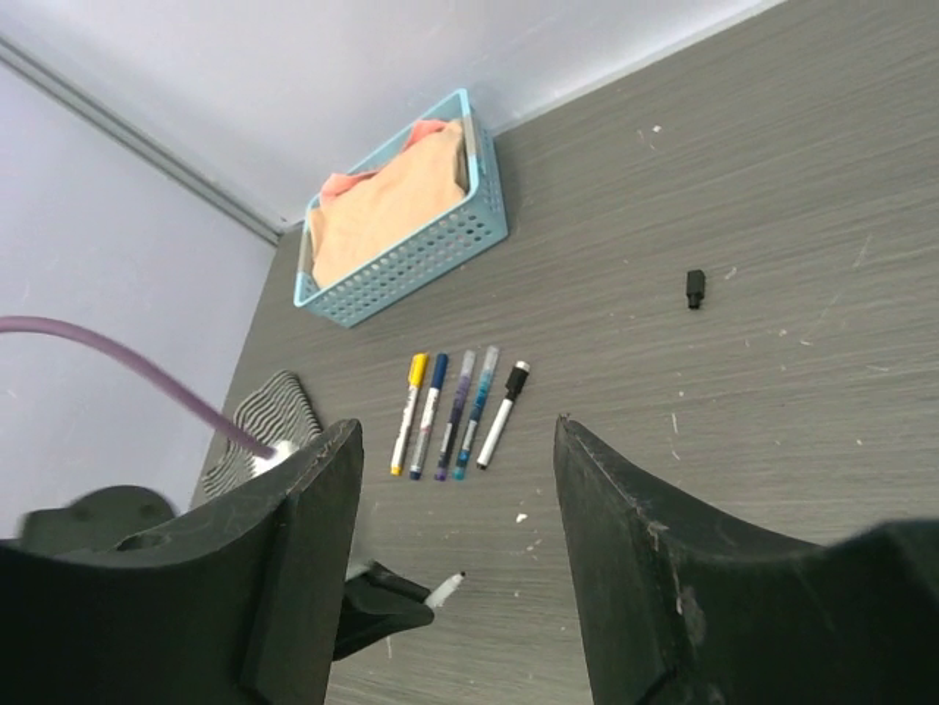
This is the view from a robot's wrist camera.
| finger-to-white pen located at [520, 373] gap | 41 centimetres |
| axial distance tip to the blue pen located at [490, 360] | 30 centimetres |
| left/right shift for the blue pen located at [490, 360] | Right 3 centimetres |
